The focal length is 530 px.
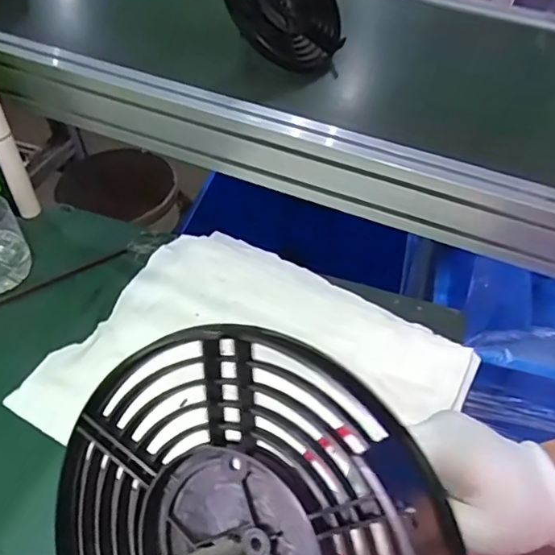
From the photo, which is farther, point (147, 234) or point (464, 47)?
point (464, 47)

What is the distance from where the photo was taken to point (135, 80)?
64.0cm

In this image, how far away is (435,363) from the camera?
0.560m

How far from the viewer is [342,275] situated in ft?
3.303

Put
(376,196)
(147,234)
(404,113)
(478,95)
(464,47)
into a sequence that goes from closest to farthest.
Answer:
(376,196)
(147,234)
(464,47)
(478,95)
(404,113)

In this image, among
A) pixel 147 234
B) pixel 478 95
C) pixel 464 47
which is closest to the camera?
pixel 147 234

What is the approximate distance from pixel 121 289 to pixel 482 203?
411 mm

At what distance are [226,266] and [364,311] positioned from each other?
172 millimetres

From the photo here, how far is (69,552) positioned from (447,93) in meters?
1.045

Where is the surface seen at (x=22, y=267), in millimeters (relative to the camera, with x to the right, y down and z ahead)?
(-321, -12, 651)

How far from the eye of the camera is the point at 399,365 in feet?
1.834

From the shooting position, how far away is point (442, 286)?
2.185ft

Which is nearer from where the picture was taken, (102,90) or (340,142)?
(340,142)

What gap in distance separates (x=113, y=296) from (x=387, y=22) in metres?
0.678

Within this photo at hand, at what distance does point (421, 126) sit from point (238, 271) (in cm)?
70.9

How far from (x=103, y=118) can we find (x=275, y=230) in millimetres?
377

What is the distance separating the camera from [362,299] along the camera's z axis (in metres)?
0.620

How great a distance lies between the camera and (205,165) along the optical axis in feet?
2.209

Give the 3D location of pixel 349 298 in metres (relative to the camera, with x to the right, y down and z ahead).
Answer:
(0.082, 0.024, 0.619)

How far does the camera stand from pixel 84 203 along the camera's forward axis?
125.9cm

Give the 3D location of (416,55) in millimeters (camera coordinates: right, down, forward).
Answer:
(250, -401, 997)

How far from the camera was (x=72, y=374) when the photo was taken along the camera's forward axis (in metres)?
0.535

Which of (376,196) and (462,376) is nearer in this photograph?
(462,376)
